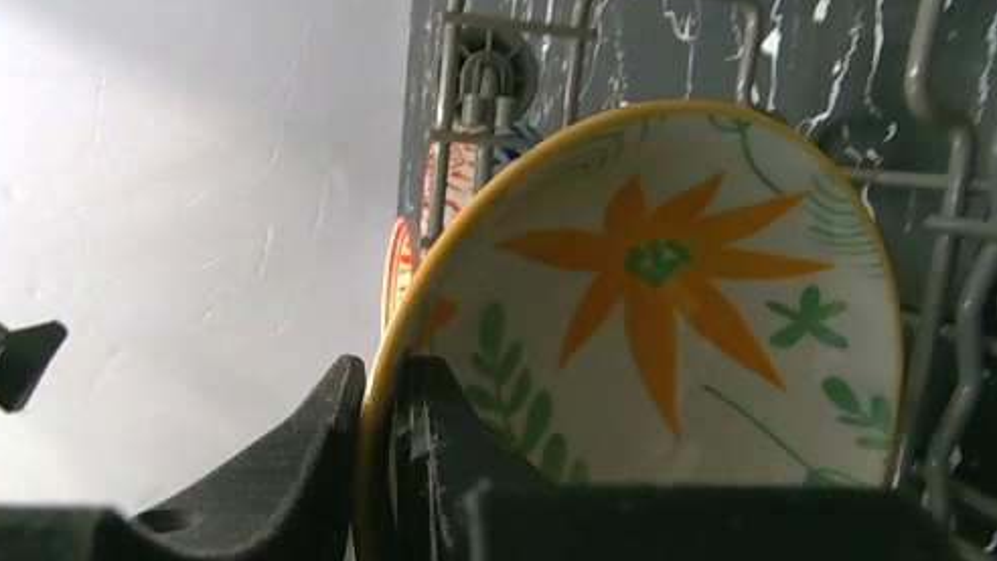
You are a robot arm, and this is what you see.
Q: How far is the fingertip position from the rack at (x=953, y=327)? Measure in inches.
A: 4.5 in
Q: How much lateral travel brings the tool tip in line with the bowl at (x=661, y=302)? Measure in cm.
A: Right 5.6 cm
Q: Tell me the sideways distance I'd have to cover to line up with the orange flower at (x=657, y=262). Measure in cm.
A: Right 5.4 cm
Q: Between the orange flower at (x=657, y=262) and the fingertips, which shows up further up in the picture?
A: The orange flower at (x=657, y=262)
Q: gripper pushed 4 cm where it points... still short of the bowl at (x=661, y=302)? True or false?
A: False
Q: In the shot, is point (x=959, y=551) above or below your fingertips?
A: Below
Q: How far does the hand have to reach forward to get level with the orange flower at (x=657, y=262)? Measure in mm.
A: 22 mm
